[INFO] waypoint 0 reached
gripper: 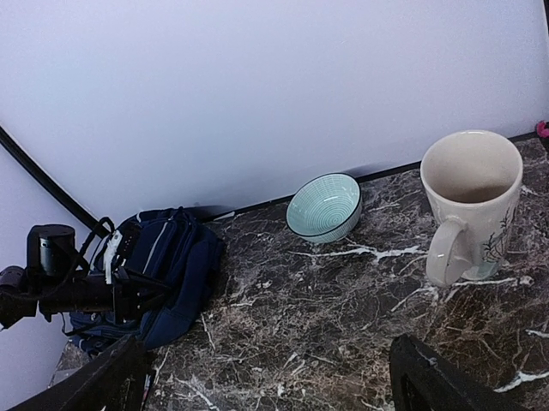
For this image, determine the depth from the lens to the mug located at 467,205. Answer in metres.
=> Approx. 0.181 metres
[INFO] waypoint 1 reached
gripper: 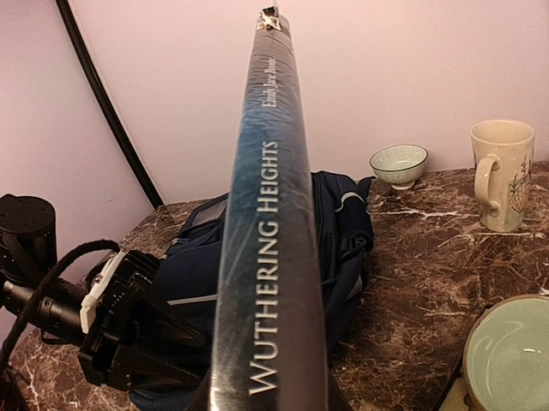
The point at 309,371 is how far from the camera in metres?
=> Approx. 0.044 metres
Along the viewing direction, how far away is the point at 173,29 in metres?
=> Approx. 0.621 metres
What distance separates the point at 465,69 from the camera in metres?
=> Approx. 0.418 metres
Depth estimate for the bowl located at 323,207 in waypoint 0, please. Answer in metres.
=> Approx. 0.426 metres
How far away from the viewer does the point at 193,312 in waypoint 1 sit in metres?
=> Approx. 0.321 metres
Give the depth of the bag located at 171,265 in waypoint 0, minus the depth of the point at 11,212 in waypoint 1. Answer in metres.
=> 0.309 metres
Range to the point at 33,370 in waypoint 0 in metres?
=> Approx. 0.570 metres
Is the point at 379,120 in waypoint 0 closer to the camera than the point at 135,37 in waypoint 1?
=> Yes
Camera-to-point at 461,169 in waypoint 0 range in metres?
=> Approx. 0.237 metres
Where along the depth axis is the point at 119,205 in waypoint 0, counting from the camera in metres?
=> Approx. 0.759 metres
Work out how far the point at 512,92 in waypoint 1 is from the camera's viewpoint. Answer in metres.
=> Approx. 0.391 metres
